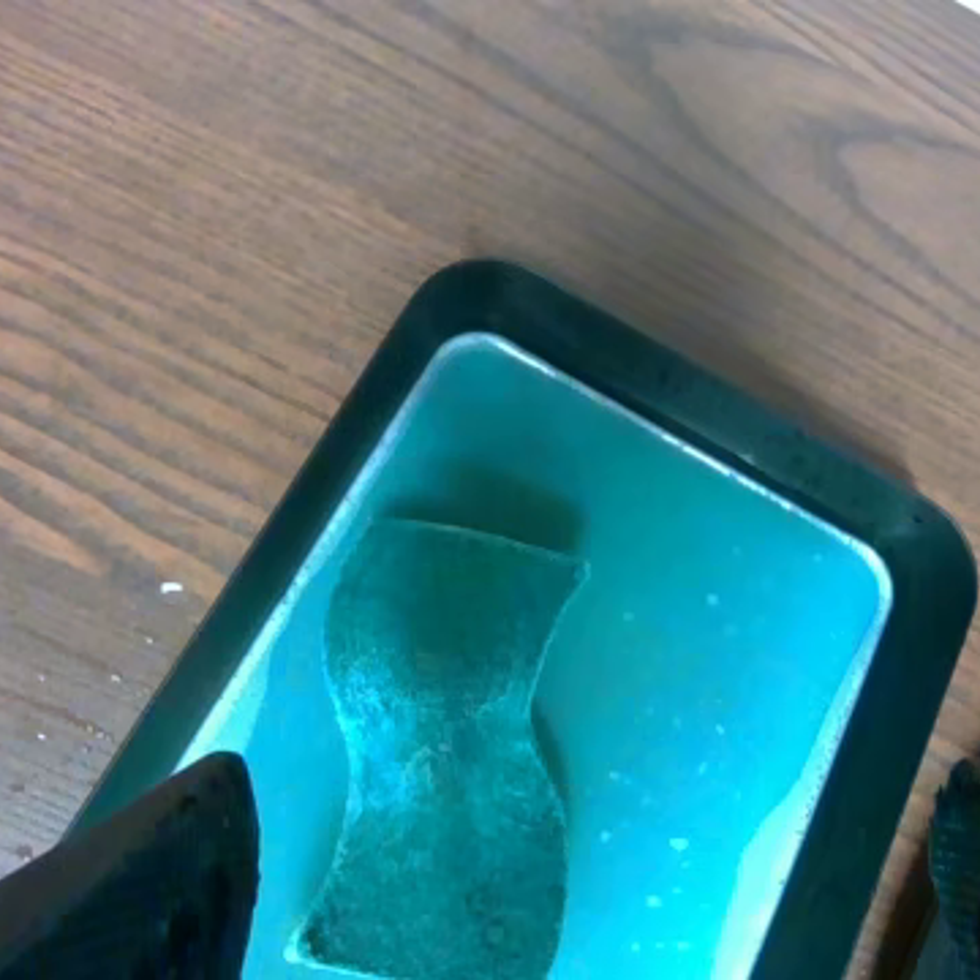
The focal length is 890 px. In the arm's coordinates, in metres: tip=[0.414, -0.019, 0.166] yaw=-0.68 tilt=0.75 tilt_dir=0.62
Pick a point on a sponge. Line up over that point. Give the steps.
Sponge: at (434, 736)
Spot straight below the gripper: (459, 760)
Error right in the image: about -0.007 m
Error up in the image: about 0.006 m
Image right, in the arm's axes = (cos(yaw), sin(yaw)) = (cos(-0.68), sin(-0.68)) = (0.778, -0.629)
Image up, in the arm's axes = (-sin(yaw), cos(yaw)) = (0.629, 0.778)
Move = error right * image right + error up * image up = -0.007 * (0.778, -0.629) + 0.006 * (0.629, 0.778) = (-0.002, 0.009) m
New position = tip + move = (0.414, -0.019) + (-0.002, 0.009) = (0.412, -0.010) m
Distance to move = sqrt((-0.002)^2 + 0.009^2) = 0.009 m
Lined up before moving (within 0.02 m)? 0.009 < 0.02, so yes
